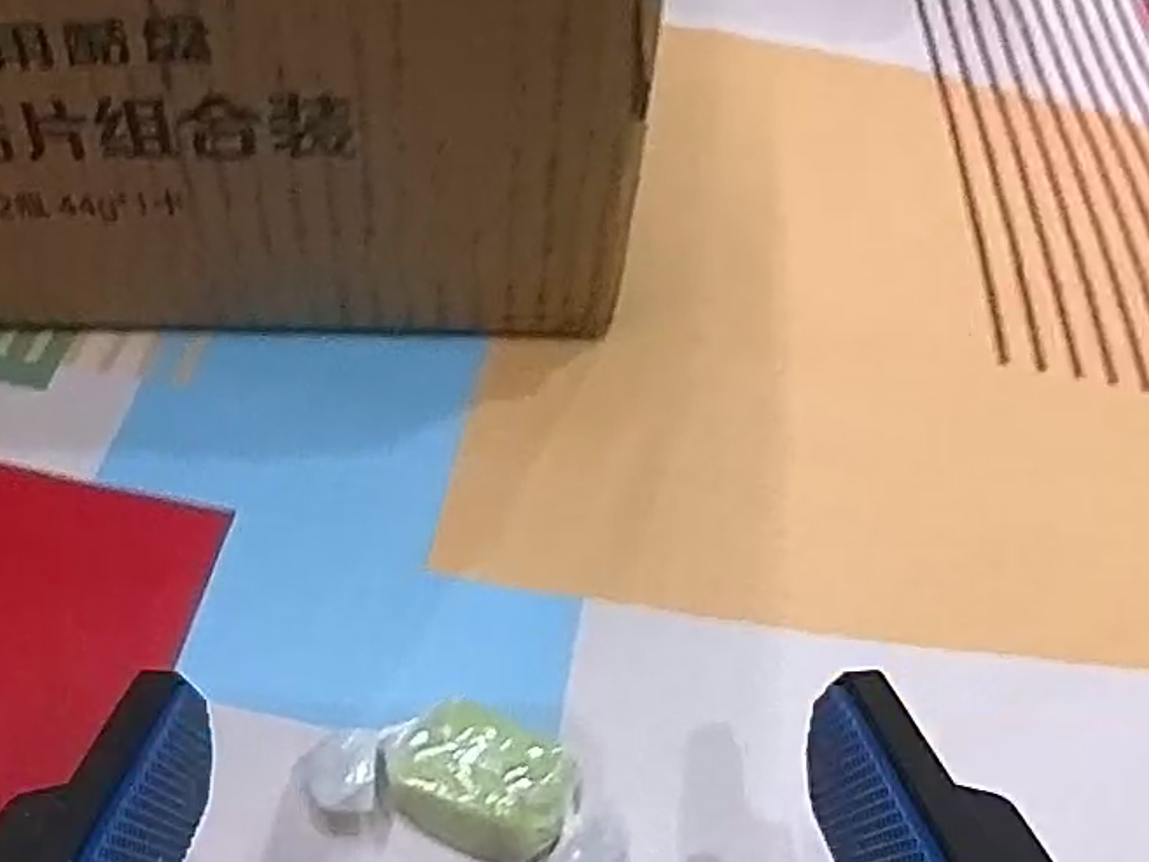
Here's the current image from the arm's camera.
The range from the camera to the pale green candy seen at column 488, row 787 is 5.6 inches.
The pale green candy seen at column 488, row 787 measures 1.1 inches across.
